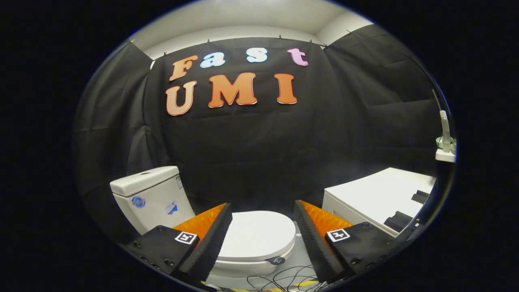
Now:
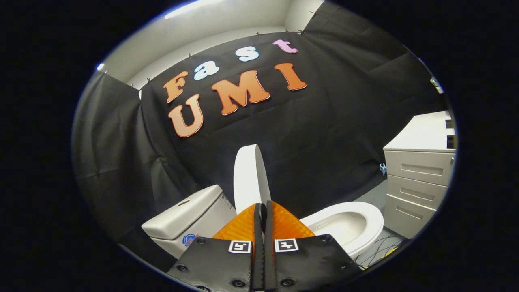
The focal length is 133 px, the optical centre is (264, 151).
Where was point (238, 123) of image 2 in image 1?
[218, 118]
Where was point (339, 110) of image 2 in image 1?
[318, 134]
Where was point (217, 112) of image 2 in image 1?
[204, 103]
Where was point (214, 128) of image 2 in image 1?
[197, 116]
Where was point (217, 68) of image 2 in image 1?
[223, 61]
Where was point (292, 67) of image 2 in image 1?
[291, 80]
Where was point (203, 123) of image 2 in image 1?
[190, 108]
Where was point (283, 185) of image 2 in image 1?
[235, 184]
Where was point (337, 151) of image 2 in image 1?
[297, 171]
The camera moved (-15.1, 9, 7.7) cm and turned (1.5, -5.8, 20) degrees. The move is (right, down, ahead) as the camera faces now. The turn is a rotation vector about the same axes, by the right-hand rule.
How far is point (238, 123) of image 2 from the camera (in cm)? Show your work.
Same point in image 1: (218, 118)
Lens distortion: too large to triangulate
Estimated depth ≈ 95.9 cm
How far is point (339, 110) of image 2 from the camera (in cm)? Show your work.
Same point in image 1: (318, 134)
Lens distortion: too large to triangulate
Estimated depth ≈ 95.8 cm
